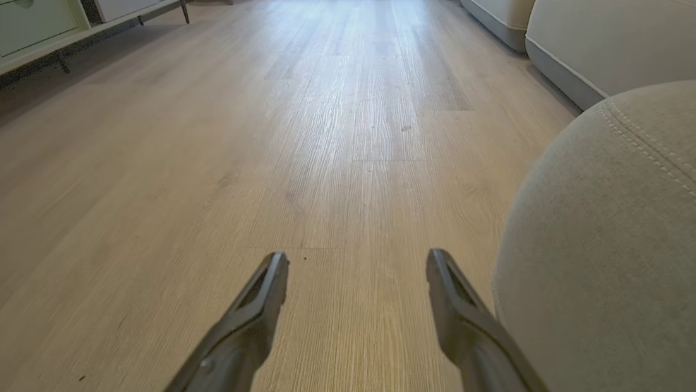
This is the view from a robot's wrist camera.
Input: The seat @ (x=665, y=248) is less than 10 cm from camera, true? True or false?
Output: false
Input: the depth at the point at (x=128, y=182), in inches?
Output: 33.0 in
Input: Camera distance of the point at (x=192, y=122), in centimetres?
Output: 109.0 cm
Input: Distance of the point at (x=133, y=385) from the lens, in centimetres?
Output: 44.8 cm
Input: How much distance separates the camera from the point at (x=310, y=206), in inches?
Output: 28.8 in
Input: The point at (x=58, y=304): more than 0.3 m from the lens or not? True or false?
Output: true
